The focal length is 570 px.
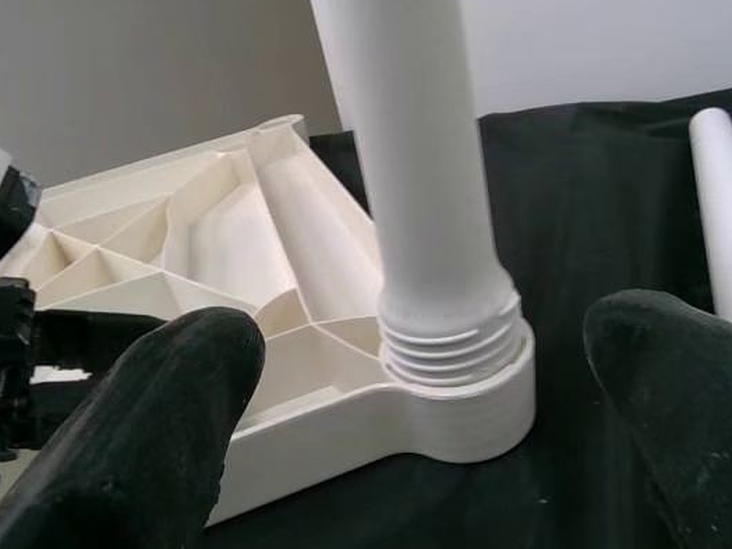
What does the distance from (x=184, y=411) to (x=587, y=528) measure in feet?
0.507

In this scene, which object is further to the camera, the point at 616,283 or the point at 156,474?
the point at 616,283

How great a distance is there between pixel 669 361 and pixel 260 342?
0.065 m

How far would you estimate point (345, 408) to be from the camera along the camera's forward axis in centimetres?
20.8

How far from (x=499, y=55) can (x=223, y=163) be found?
0.261m

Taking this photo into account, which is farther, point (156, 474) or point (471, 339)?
point (471, 339)

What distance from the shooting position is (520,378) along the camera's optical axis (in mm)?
203

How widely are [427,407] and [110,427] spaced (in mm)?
154

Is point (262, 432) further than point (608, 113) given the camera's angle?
No

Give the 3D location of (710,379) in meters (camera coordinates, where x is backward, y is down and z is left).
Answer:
(-0.068, 0.013, -0.042)

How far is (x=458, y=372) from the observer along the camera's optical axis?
20.1 cm

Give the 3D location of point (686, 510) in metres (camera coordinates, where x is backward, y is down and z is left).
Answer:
(-0.074, 0.031, -0.042)

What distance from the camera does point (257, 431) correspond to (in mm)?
205

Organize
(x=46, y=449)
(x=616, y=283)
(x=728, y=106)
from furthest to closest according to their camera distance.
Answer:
(x=728, y=106), (x=616, y=283), (x=46, y=449)

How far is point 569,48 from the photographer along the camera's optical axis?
18.44 inches

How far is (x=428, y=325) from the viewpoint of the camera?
0.202 metres

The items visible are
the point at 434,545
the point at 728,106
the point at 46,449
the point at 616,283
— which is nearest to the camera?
the point at 46,449

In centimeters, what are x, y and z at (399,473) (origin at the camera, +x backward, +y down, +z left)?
(-21.5, 7.5, -1.3)

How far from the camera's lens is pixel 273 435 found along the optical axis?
20.7cm

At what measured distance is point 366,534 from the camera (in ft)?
0.650

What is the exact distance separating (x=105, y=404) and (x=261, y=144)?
0.453 meters

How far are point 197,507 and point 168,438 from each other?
11 millimetres

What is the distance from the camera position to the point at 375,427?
0.214 m
